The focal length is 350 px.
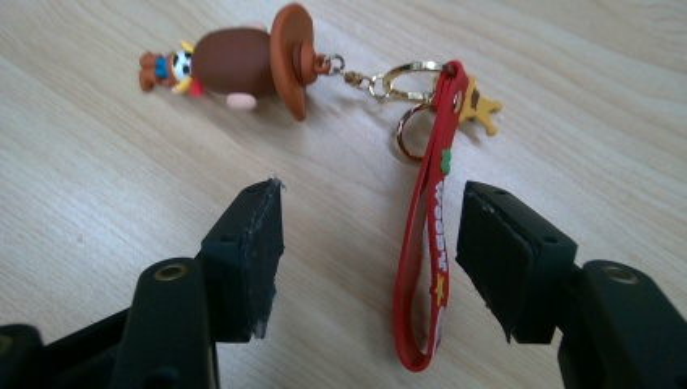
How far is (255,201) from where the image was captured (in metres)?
0.088

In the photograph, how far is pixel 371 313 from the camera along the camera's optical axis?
5.38 inches

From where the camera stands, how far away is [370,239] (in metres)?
0.141

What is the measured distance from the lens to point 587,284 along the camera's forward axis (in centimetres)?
6.5

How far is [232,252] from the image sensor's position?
70 millimetres

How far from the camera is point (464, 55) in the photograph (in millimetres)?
158

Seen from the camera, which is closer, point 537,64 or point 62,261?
point 62,261

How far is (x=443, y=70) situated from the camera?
5.00 inches

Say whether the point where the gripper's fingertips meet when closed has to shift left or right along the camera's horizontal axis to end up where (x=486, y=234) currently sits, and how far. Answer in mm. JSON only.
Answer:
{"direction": "right", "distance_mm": 27}

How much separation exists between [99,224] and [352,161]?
101 mm

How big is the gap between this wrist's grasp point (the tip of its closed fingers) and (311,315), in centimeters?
5.0

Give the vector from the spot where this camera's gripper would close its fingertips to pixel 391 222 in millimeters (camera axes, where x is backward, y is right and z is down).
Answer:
(-31, 11, 5)

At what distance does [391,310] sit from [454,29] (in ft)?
0.414

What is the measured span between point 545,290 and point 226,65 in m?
0.117

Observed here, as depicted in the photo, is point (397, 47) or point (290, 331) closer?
point (290, 331)

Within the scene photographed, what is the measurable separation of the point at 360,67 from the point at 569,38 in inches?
3.98

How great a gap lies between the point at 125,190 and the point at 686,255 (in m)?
0.235

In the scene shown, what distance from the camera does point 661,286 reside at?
0.149 metres

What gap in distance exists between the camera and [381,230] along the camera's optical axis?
142mm

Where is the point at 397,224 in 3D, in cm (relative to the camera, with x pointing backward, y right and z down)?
(-14.3, 2.2, 1.2)

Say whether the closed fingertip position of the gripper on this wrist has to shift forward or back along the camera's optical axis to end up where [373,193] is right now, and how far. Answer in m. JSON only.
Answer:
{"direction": "forward", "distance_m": 0.032}

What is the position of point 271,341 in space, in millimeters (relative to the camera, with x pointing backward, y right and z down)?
(-132, -27, 55)

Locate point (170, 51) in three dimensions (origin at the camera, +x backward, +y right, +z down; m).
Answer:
(-0.147, -0.072, -0.060)

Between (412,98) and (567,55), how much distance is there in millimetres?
80
